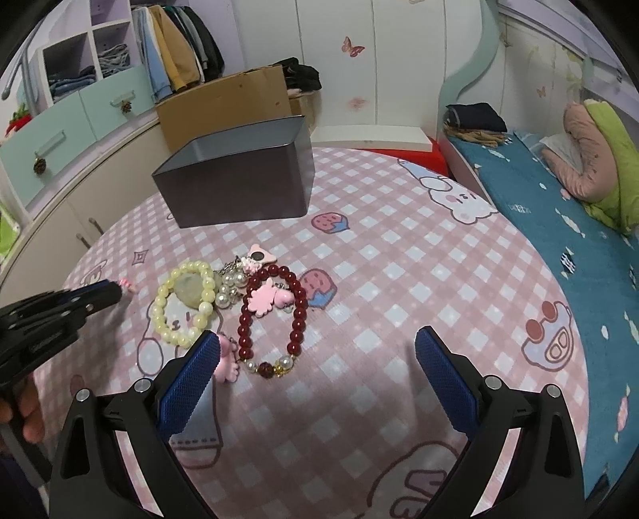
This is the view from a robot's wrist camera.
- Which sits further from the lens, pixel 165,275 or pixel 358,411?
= pixel 165,275
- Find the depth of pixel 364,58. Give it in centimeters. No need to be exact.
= 98
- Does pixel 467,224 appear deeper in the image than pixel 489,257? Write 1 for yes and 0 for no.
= 1
